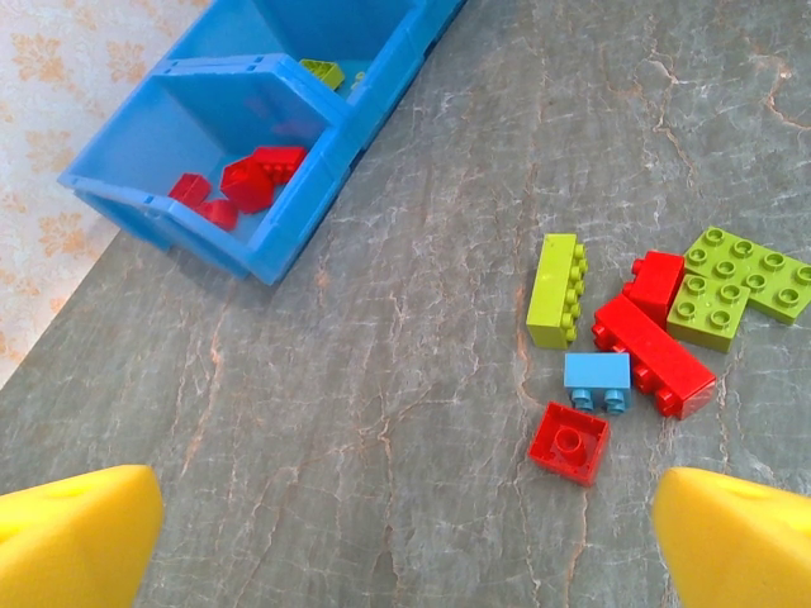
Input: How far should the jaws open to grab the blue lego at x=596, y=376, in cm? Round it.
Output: I'd estimate 3 cm.
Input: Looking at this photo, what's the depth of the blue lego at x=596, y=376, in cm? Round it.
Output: It's about 26 cm away.
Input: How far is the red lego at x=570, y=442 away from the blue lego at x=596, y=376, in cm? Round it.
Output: Somewhere around 4 cm.
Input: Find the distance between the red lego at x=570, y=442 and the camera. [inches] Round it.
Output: Its depth is about 10 in.
